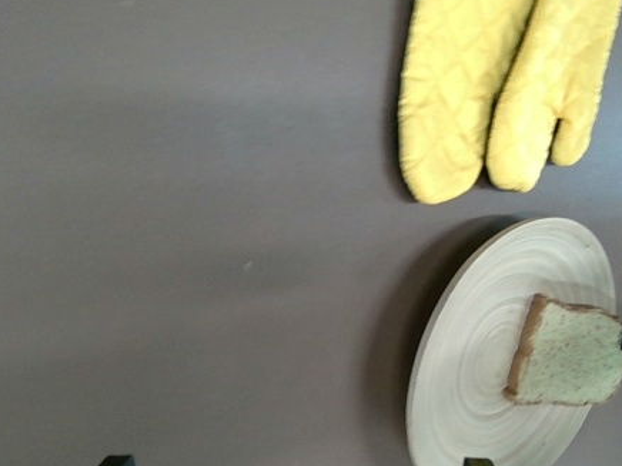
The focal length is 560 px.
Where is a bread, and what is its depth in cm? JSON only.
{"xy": [568, 361], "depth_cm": 57.7}
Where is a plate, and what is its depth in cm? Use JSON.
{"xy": [461, 416], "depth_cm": 54.2}
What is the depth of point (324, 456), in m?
0.480
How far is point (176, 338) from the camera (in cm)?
37.8
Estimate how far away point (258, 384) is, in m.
0.425
